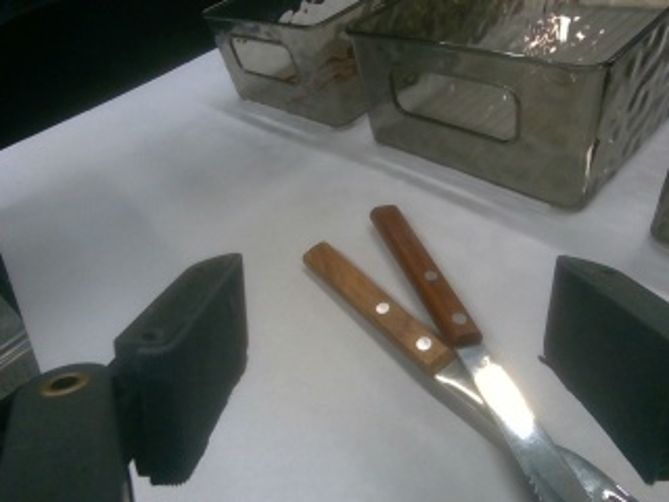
### Looking at this photo, what's the depth of the spot at (521, 268)?
(A) 45.0 centimeters
(B) 20.9 centimeters
B

### Check whether the spot at (270, 429) lies at a greater depth than the spot at (57, 377).
(A) No
(B) Yes
B

### Work out how much farther the spot at (559, 396) lies from the camera than the spot at (220, 277) does.
(A) 21.1 centimeters
(B) 12.7 centimeters
(C) 7.7 centimeters
(D) 34.9 centimeters
C

### How much distance lies between the spot at (521, 268) and the spot at (559, 396), point to point?
(A) 6.4 centimeters
(B) 9.7 centimeters
A

### camera to the spot at (425, 53) distance pls
(A) 14.4 centimeters
(B) 23.1 centimeters
B

### Check whether the distance from the camera to the spot at (70, 208) is below 90 centimeters.
(A) Yes
(B) No
A

### How much distance lies between the spot at (270, 429) and the spot at (220, 277), point to point?
(A) 6.2 centimeters
(B) 3.3 centimeters
(C) 11.8 centimeters
C

